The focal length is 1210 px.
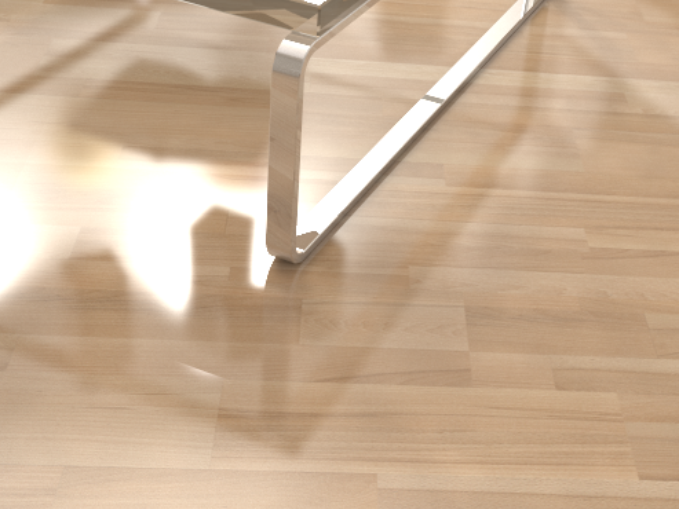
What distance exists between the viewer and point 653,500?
0.89 meters

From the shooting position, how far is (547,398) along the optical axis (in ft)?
3.20

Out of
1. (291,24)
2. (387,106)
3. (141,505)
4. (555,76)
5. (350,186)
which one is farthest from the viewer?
(555,76)

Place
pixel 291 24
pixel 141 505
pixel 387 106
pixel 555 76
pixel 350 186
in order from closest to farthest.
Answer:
pixel 141 505
pixel 291 24
pixel 350 186
pixel 387 106
pixel 555 76

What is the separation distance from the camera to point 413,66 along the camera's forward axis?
145 cm

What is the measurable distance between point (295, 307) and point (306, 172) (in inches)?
8.8

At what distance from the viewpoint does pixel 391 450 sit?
3.02 ft

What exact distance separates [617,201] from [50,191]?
561 mm

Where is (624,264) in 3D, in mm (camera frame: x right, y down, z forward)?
(271, 11, 1132)

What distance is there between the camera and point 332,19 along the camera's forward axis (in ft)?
3.30

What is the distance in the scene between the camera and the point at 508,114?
4.49 ft

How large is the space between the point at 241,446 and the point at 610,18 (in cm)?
95

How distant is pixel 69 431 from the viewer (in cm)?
93

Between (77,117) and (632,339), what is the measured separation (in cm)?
63

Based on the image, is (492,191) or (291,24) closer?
(291,24)

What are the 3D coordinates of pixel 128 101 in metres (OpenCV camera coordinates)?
(-0.23, -0.17, 1.34)

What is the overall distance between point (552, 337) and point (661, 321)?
0.11 m

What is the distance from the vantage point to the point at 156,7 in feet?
5.08

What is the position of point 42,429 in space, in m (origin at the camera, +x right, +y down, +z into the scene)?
(-0.21, 0.13, 0.93)

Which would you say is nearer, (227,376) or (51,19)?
(227,376)

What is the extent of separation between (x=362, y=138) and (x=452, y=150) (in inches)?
3.9

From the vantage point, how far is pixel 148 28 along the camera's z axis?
4.91 feet

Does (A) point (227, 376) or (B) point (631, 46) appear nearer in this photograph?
(A) point (227, 376)
